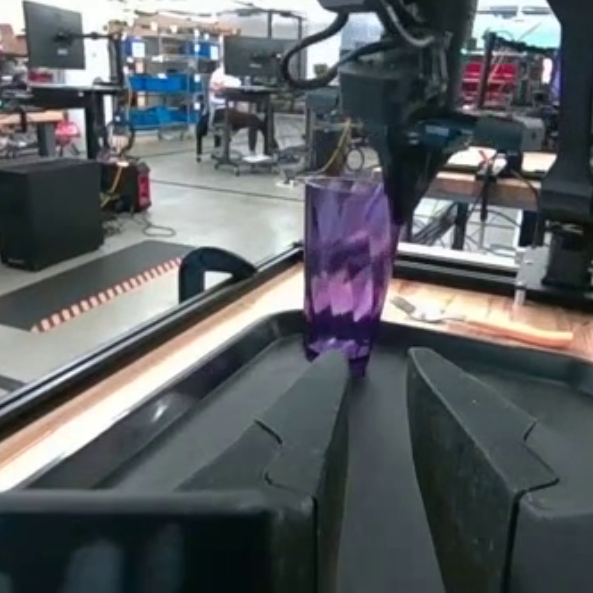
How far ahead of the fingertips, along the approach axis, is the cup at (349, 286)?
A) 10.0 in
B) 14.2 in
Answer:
B) 14.2 in
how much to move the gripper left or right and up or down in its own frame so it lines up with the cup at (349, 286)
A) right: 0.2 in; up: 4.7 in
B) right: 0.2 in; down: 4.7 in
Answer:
B) right: 0.2 in; down: 4.7 in
